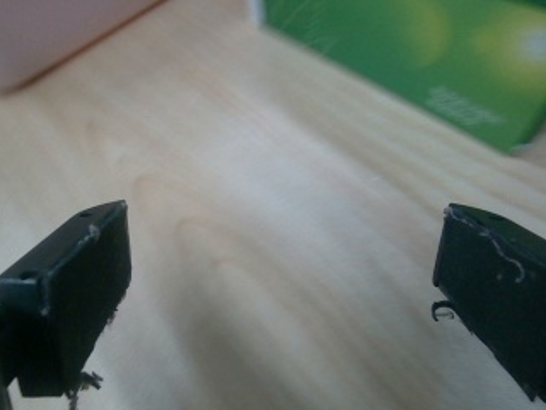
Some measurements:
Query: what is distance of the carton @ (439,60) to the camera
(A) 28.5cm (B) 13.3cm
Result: B
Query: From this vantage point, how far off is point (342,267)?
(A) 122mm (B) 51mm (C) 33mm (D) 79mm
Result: A
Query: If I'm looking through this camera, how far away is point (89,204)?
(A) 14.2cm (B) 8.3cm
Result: A
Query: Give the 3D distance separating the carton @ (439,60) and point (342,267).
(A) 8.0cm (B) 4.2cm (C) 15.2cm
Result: A
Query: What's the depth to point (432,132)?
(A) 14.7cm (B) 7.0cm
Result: A
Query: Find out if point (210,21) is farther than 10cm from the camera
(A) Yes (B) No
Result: A
